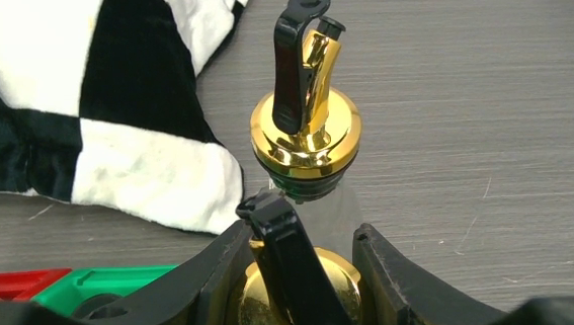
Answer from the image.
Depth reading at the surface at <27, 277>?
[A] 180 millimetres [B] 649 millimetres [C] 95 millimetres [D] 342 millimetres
[D] 342 millimetres
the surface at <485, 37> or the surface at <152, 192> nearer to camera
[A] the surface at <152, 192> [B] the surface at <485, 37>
[A] the surface at <152, 192>
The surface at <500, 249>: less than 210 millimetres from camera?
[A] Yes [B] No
[B] No
